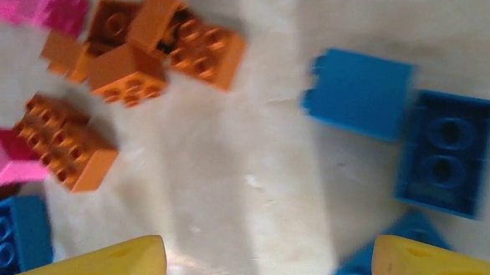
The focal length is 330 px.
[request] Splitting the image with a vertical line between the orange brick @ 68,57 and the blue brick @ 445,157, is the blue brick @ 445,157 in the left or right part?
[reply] Right.
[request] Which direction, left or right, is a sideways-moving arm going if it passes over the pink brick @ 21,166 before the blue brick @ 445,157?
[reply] Right.
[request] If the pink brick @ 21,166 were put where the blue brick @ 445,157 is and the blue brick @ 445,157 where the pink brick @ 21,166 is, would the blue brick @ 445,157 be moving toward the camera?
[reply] No.
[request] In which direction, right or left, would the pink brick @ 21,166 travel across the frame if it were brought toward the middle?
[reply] Right.
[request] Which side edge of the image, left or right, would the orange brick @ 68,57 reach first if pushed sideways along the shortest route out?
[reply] Left.
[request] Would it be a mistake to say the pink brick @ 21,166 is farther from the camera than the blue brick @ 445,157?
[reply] No.
